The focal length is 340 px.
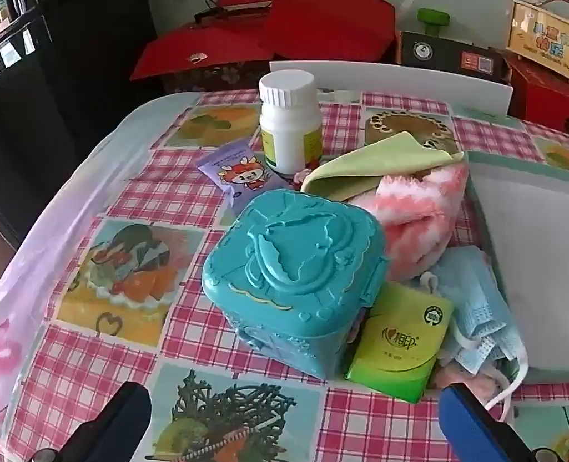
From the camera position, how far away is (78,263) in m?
0.284

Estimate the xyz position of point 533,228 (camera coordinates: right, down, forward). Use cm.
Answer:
(23.3, -1.2, 26.0)

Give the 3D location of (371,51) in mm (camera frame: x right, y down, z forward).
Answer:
(134, -293, 480)

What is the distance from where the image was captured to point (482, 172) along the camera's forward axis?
30.6 cm

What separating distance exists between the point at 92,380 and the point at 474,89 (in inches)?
24.26

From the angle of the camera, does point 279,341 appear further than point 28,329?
No

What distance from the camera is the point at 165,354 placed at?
0.725 feet

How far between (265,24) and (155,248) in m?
0.427

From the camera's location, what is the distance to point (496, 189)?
299 millimetres

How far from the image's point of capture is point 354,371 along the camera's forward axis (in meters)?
0.180

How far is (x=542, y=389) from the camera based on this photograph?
16.4 cm

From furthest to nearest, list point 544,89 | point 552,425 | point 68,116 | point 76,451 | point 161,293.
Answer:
1. point 68,116
2. point 544,89
3. point 161,293
4. point 552,425
5. point 76,451

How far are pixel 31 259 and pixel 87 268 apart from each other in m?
0.099

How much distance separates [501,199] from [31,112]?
0.915 meters

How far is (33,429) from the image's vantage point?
0.585 ft

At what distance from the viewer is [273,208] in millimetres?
187

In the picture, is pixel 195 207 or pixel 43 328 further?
pixel 195 207

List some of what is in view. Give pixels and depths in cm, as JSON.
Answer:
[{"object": "purple wipes pack", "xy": [237, 173], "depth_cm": 33.5}, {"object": "pink-and-white fluffy cloth", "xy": [415, 206], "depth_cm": 18.9}, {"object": "yellow-green cloth", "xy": [371, 156], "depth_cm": 21.7}, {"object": "hard teal plastic box", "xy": [293, 268], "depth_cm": 15.4}, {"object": "white bottle", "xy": [287, 123], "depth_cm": 29.3}, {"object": "green tissue pack", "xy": [398, 344], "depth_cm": 17.4}]
